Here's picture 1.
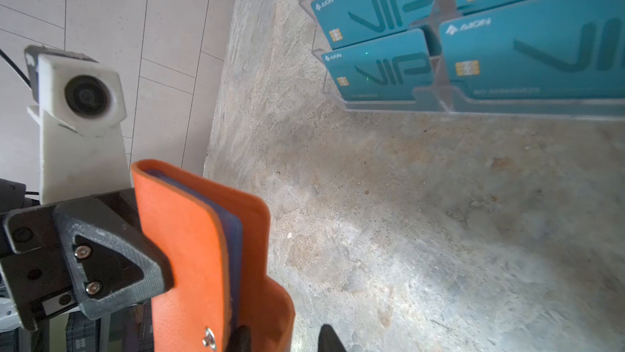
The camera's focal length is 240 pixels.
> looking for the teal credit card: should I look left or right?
right
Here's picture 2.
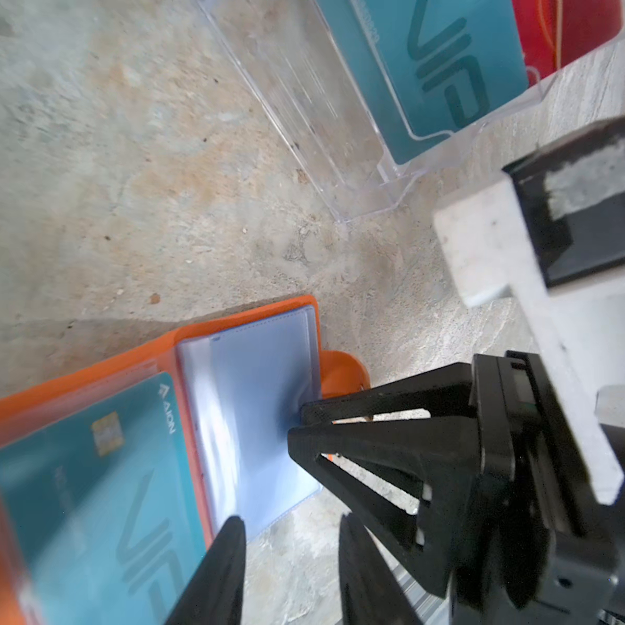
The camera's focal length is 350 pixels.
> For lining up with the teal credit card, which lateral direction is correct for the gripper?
left
